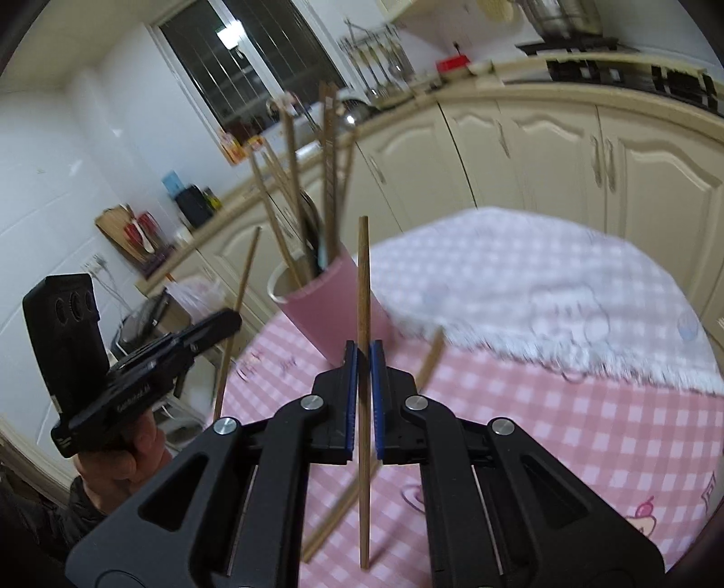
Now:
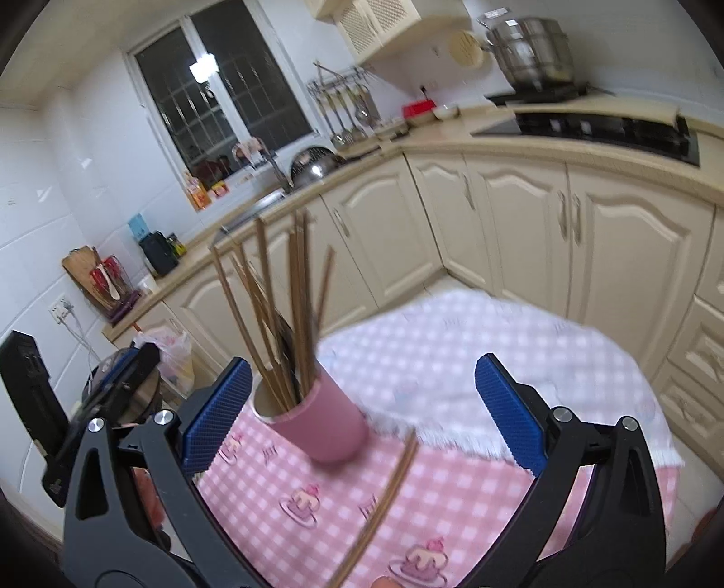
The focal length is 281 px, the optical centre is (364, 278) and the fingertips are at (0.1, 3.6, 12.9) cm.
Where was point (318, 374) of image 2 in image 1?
[340, 252]
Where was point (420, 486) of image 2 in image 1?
[446, 392]
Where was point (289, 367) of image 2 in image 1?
[313, 254]
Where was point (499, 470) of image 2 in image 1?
[535, 375]
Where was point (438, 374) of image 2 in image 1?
[469, 277]
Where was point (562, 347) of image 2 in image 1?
[596, 255]
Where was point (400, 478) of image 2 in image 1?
[423, 383]
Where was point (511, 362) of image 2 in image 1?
[545, 266]
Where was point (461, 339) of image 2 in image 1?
[492, 245]
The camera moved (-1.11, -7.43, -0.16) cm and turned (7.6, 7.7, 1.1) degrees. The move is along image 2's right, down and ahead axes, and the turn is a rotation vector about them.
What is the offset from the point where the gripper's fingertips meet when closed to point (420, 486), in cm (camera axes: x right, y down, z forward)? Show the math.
Same point in image 1: (446, 392)
Lens distortion: too large to triangulate
Depth ≈ 20.4 cm
Right of the camera ≈ 5.2 cm
Down from the camera ≈ 19.4 cm
From the fingertips = (right, down, depth) − fingertips = (5.2, 19.4, 20.4) − (0.1, 3.6, 12.9) = (5.1, 15.8, 7.5) cm
If I closed now, would that point be between the fingertips? no
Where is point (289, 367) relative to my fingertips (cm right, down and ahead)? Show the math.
Same point in image 1: (313, 254)
Lens distortion: too large to triangulate
Depth ≈ 25.7 cm
Right of the camera ≈ -7.4 cm
Down from the camera ≈ 8.7 cm
From the fingertips = (right, down, depth) − fingertips = (-7.4, 8.7, 25.7) − (0.1, 3.6, 12.9) = (-7.5, 5.1, 12.8) cm
If I closed now, would that point be between the fingertips? no
